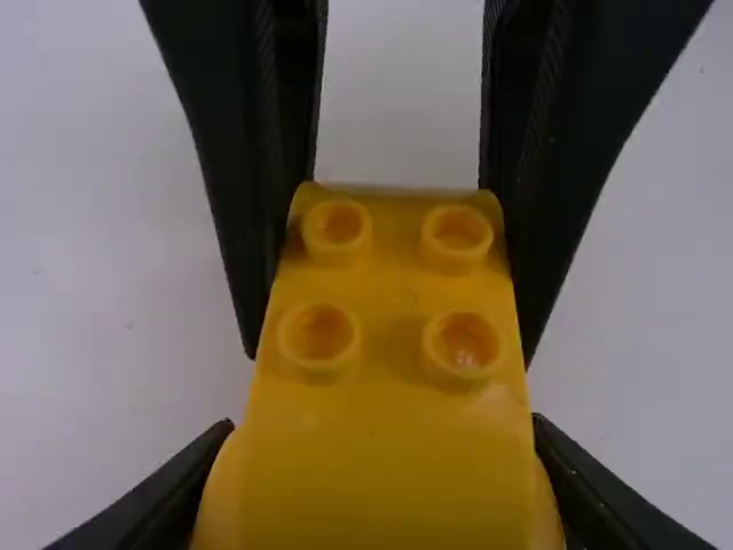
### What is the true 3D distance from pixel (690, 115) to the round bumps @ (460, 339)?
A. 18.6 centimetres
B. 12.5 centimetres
A

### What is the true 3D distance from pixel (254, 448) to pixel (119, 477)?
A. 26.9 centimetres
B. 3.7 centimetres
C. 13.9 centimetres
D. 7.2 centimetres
D

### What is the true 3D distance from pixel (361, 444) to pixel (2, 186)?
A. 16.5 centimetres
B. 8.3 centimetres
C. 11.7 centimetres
A

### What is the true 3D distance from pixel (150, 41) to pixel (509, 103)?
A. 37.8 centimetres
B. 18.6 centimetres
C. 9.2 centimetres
B

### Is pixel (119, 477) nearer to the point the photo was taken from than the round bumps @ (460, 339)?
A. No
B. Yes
A

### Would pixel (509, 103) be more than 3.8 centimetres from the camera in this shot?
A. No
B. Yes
B

